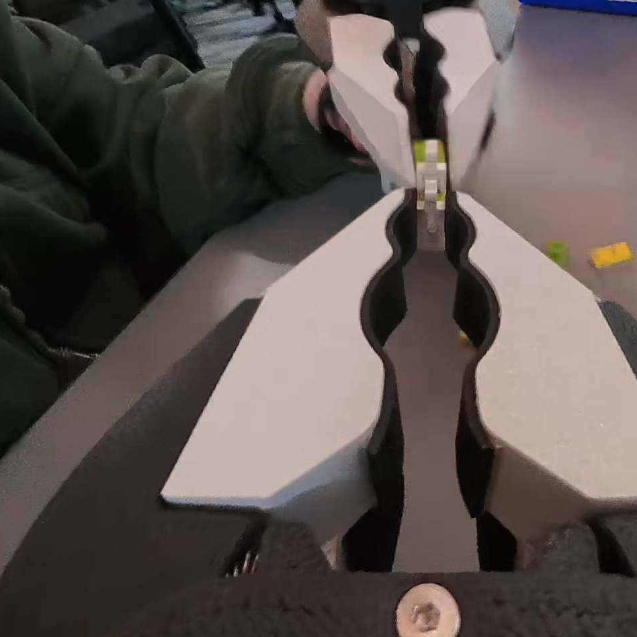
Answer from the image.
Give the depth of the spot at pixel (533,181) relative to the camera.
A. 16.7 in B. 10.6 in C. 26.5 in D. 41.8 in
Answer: B.
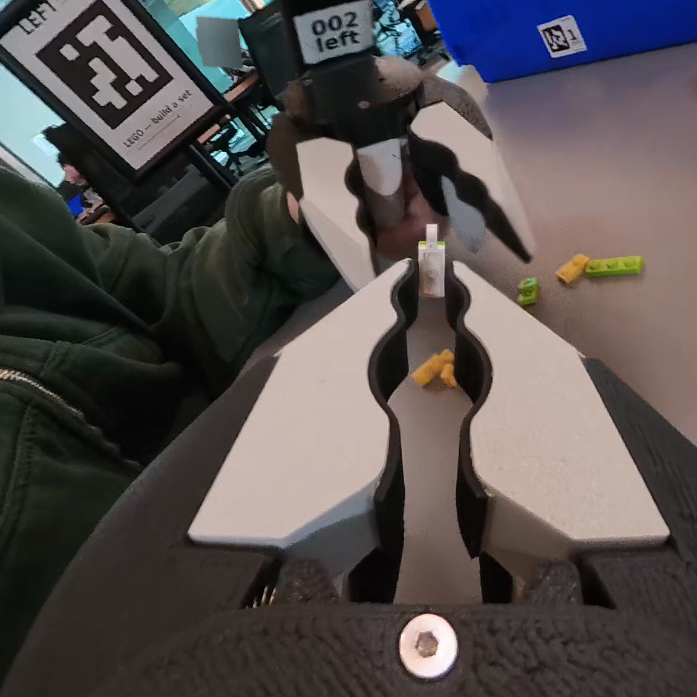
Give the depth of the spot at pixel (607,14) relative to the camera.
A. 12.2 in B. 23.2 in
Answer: A.
